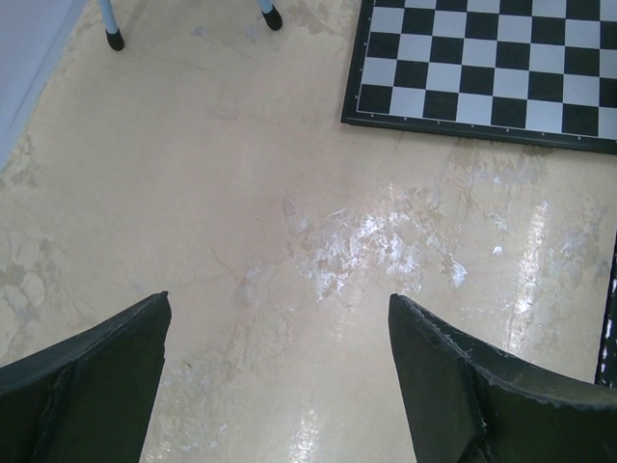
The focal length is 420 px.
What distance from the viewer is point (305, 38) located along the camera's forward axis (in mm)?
519

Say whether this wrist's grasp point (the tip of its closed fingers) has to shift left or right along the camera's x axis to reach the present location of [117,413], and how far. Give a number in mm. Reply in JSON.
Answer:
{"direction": "left", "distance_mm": 37}

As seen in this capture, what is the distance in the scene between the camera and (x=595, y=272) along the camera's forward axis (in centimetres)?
41.2

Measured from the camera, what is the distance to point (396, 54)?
1.562 feet

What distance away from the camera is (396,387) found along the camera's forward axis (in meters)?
0.402

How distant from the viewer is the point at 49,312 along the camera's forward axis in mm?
456

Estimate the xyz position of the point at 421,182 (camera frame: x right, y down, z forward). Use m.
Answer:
(0.123, -0.053, 0.454)

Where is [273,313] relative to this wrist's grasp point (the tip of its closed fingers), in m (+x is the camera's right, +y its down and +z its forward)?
(-0.026, 0.060, 0.285)

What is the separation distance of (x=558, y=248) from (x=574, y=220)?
35 mm

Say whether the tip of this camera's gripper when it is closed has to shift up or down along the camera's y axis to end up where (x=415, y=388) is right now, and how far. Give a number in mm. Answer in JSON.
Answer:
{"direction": "down", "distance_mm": 18}

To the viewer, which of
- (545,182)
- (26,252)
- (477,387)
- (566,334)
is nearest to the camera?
(477,387)

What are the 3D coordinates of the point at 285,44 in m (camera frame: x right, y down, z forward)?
(-0.029, -0.234, 0.519)

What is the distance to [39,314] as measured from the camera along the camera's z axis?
1.495 ft

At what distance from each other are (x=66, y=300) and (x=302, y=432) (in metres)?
0.298

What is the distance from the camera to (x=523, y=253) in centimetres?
42.4

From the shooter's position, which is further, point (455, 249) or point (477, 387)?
point (455, 249)

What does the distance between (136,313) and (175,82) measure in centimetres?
47.0

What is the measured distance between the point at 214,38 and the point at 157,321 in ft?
1.618

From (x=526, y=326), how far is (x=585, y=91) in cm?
25.7

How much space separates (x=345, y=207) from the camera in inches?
17.93

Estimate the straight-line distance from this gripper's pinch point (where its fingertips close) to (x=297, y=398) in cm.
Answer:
29.5

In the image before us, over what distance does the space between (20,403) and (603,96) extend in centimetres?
54.4

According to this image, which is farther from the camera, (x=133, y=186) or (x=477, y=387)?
(x=133, y=186)

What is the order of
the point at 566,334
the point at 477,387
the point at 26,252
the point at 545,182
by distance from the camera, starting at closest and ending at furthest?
the point at 477,387 < the point at 566,334 < the point at 545,182 < the point at 26,252

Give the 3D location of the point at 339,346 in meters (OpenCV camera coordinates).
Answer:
(0.031, 0.116, 0.417)

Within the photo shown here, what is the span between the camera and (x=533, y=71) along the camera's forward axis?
0.453 metres

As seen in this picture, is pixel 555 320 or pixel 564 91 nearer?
pixel 555 320
